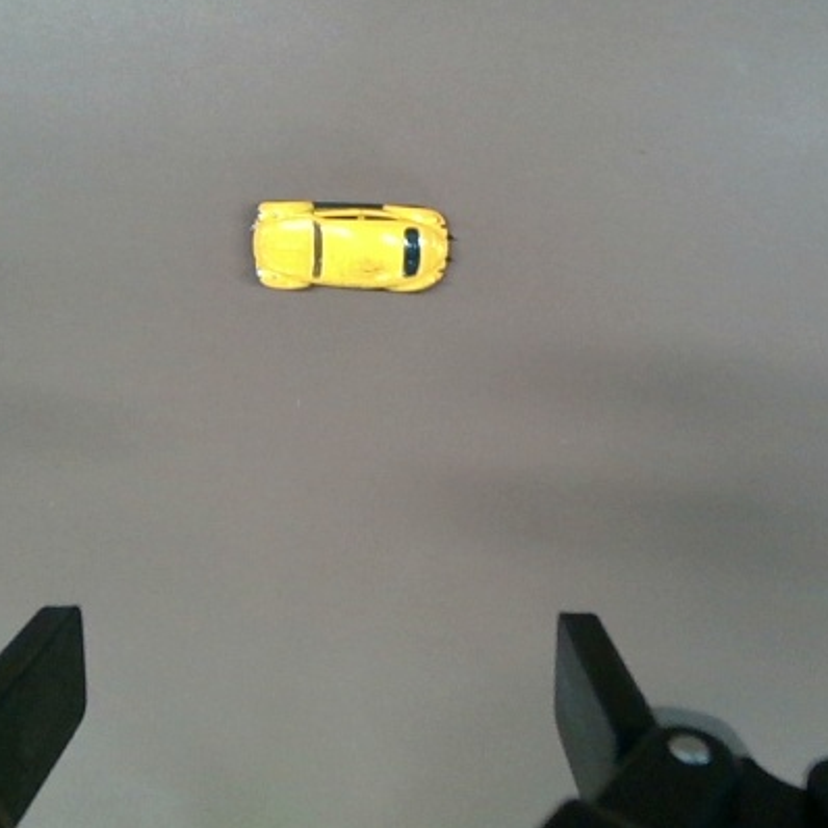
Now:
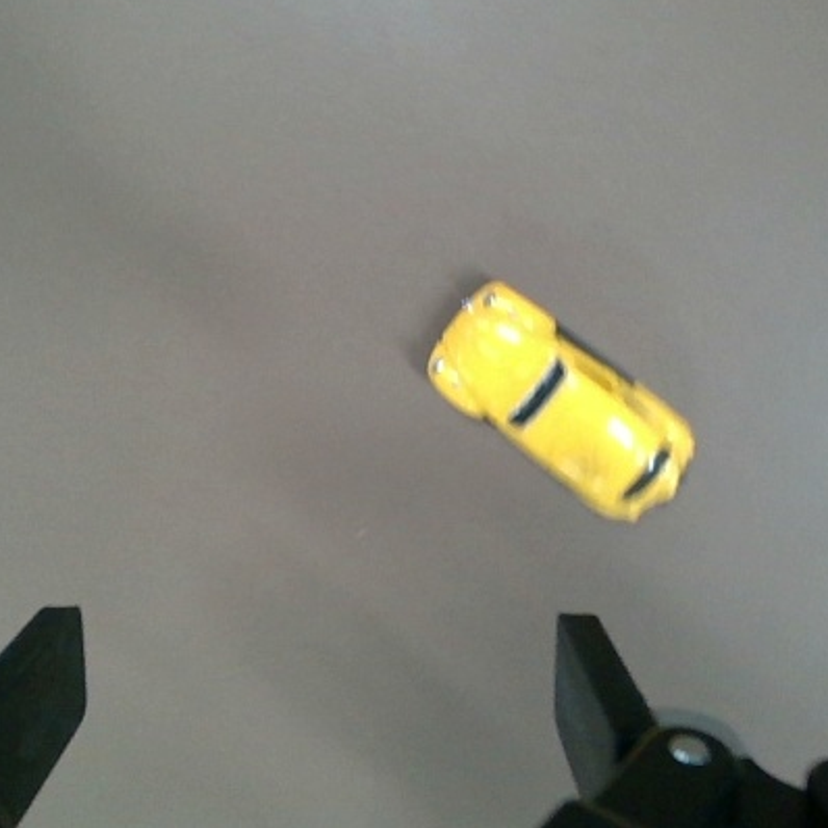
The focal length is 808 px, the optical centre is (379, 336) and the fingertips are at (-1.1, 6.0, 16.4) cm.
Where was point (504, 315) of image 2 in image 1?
[277, 218]
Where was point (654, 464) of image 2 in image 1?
[410, 241]
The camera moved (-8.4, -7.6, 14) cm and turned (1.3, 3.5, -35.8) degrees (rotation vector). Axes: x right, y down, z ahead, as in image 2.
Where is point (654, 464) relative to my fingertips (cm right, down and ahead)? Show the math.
In image 1: (410, 241)
Lens distortion: small
Corrected for the turn = (410, 241) rotated by (-1.3, -3.5, 35.8) degrees = (408, 280)
Parallax in x = 408 − 654 = -246 px
Pixels from centre = 408 − 379 = 29 px
Depth = (focal length × move right − pixels from centre × move ahead) ÷ parallax = (808 × (-8.4) − 29 × 14) ÷ (-246) = (-6787.2 − 406) ÷ (-246) = -7193.2 ÷ (-246) = 29.2 cm
Right of the camera = (x − centre x) × depth ÷ focal length = (654 − 379) × 29.2 ÷ 808 = 9.9 cm
Down from the camera = (y − centre y) × depth ÷ focal length = (464 − 336) × 29.2 ÷ 808 = 4.6 cm
From the fingertips = (right, down, depth) − fingertips = (9.9, 4.6, 29.2) − (-1.1, 6.0, 16.4) = (11.0, -1.4, 12.8) cm
Would closing now pinch that exact spot? no
